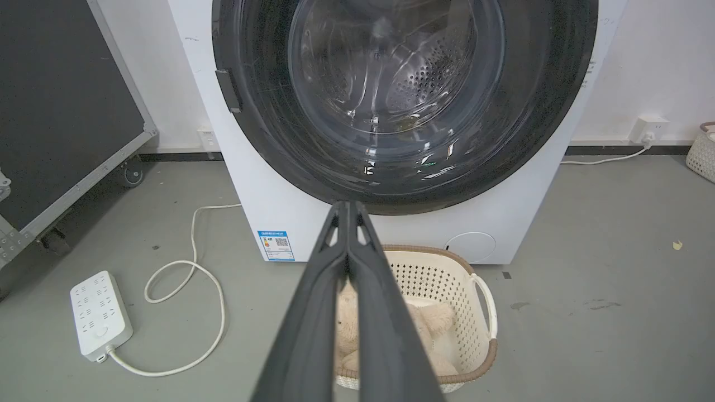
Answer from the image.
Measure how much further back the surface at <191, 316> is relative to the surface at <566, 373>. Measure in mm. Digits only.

141

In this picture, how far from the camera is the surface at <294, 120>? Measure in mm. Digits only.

445

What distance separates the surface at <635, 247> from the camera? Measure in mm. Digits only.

699

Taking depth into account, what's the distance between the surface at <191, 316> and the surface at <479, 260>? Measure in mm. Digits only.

695

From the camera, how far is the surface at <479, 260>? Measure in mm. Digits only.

650

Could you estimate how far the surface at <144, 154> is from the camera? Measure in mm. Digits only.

1192

